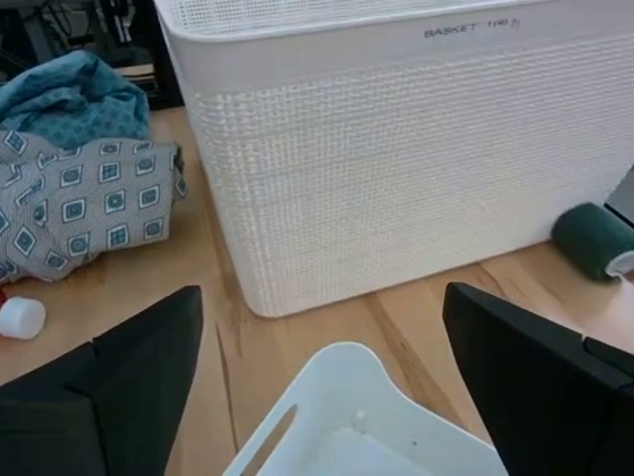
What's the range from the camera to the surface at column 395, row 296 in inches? Approx. 14.0in.
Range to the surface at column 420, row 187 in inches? Approx. 11.0in.
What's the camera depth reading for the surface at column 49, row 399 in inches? Approx. 2.1in.
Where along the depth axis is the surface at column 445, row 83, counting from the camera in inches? Approx. 8.8in.
